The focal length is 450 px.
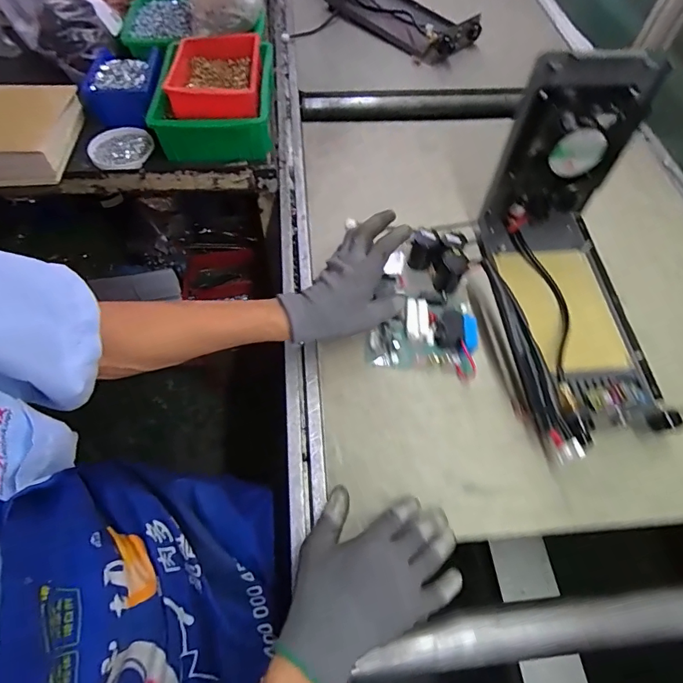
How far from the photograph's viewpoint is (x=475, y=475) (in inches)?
19.01

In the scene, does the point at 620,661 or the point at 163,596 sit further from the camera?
the point at 620,661

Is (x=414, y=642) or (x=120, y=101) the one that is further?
(x=120, y=101)

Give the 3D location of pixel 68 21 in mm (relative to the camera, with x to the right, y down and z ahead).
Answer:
(-453, -532, 740)

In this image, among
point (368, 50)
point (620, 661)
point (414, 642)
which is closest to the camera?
point (414, 642)

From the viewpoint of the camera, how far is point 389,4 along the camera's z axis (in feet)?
3.333

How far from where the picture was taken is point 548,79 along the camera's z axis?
0.494 m

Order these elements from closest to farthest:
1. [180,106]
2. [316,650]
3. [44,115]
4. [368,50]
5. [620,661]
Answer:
[316,650] < [180,106] < [44,115] < [368,50] < [620,661]

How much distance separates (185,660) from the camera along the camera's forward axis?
461 mm

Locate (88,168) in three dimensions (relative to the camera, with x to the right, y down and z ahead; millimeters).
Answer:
(-399, -273, 703)

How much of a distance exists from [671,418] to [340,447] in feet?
1.184

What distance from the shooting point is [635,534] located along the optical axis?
57.2 centimetres

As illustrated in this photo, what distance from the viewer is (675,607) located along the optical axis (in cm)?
44.1

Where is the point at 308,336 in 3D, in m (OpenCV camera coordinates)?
(-0.037, -0.005, 0.495)

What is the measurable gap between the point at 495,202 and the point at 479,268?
0.113 meters

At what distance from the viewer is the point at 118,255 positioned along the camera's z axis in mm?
1045

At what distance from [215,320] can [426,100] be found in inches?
26.82

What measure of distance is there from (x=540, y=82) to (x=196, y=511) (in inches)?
24.02

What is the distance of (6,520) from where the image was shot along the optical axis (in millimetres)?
266

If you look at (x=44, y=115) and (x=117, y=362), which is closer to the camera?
(x=117, y=362)

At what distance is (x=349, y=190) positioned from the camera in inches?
29.83

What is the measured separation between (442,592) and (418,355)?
0.262 m

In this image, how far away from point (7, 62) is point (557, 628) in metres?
1.188
